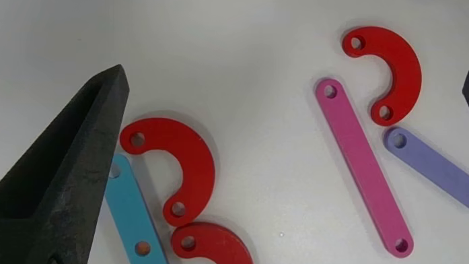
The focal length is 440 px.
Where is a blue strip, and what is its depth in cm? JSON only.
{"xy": [124, 198], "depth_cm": 26.4}
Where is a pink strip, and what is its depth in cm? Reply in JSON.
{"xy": [334, 102], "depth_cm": 28.8}
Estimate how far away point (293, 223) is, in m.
0.286
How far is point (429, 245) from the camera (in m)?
0.298
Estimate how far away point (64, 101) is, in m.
0.271
